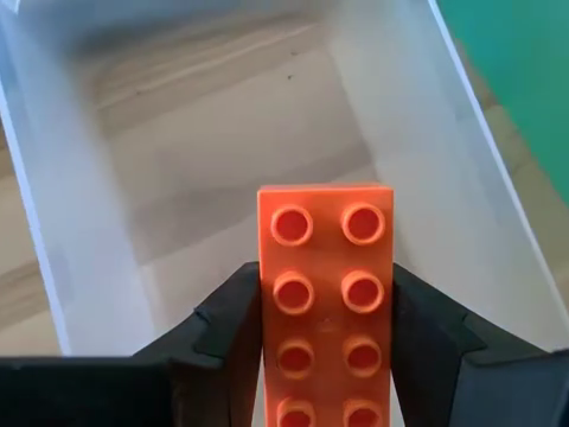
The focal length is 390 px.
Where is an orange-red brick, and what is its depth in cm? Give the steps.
Location: (327, 295)
Edge pixels: (262, 305), (391, 305)
Span in pixels = 391 - 262 = 129 px
True span ≈ 3.0 cm
Distance from the camera = focal length * true span / span in pixels = 390 * 3.0 / 129 = 9.1 cm
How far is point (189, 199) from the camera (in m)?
0.164
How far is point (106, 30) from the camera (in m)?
0.159
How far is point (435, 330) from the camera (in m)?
0.069
